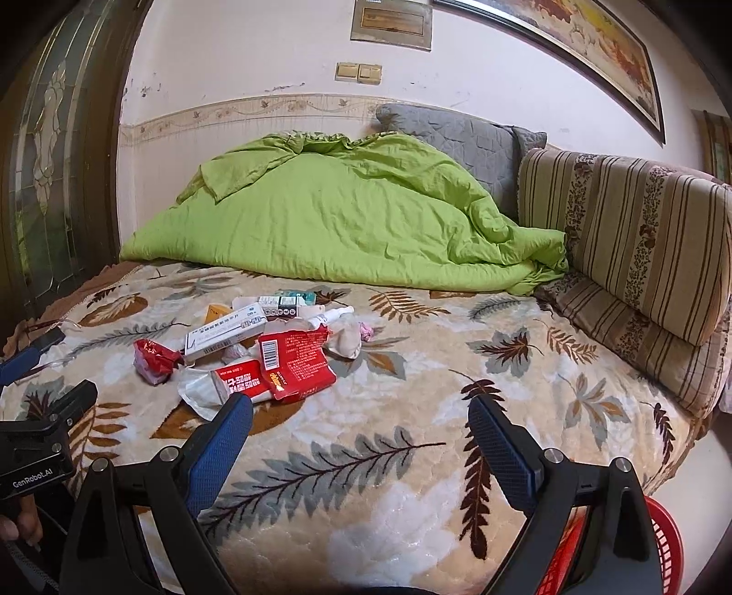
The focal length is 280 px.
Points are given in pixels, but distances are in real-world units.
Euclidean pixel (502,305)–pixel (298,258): 49 cm
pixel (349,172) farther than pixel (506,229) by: 15 cm
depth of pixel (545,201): 67 cm
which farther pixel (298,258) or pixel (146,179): Pixel (146,179)
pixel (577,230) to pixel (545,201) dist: 15 cm
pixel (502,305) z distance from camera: 60 cm
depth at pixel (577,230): 59 cm
